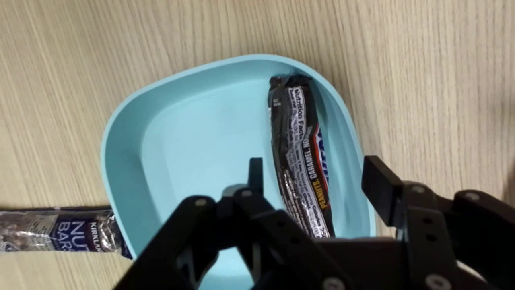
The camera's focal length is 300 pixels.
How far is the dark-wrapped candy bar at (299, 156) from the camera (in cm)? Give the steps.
Real span ≈ 3.2 cm
Opposite edges: (274, 160), (323, 154)
Span in pixels = √((323 − 274)² + (160 − 154)²) = 49 px
Distance from the camera = focal length × real span ÷ span in pixels = 300 × 3.2 ÷ 49 = 19.6 cm
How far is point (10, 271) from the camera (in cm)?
30.2
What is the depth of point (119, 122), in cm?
22.7
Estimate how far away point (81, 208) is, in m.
0.274
